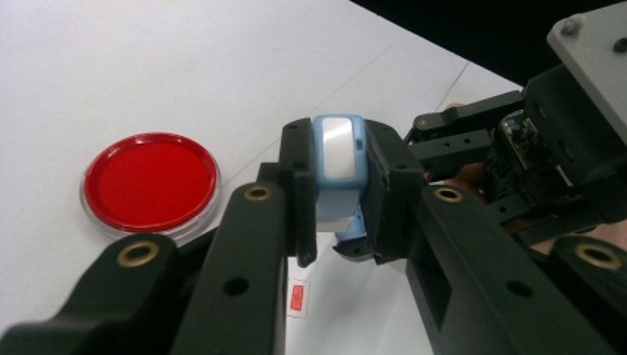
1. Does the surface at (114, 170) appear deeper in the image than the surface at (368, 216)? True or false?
True
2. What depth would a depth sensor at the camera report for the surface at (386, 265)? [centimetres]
Around 21.5 cm
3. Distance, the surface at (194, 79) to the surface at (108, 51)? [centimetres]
Around 7.9 cm
